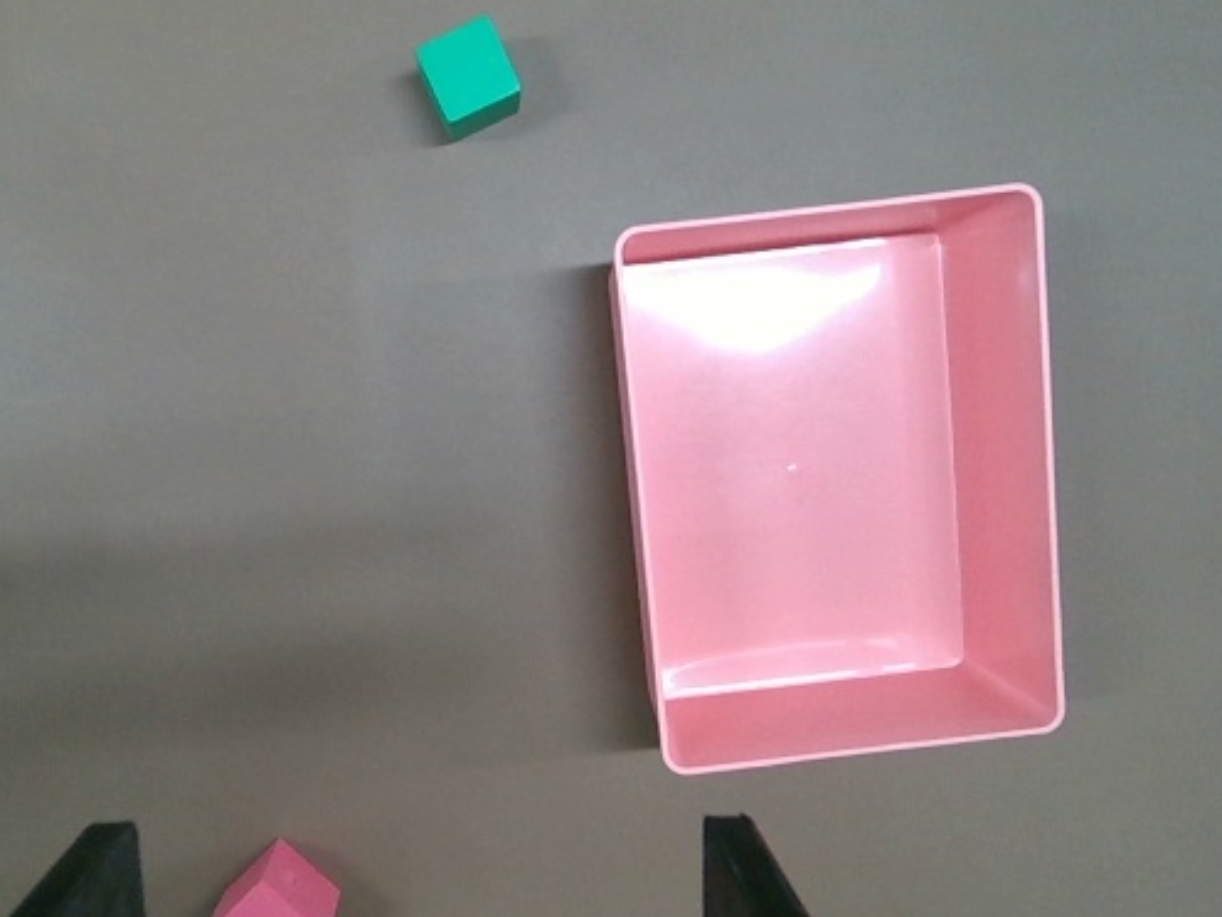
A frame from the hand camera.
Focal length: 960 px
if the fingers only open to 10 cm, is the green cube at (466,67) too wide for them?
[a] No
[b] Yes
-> [a] No
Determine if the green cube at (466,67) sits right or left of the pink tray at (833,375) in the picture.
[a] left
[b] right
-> [a] left
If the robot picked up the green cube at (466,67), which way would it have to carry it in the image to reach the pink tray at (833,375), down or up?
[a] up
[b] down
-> [b] down
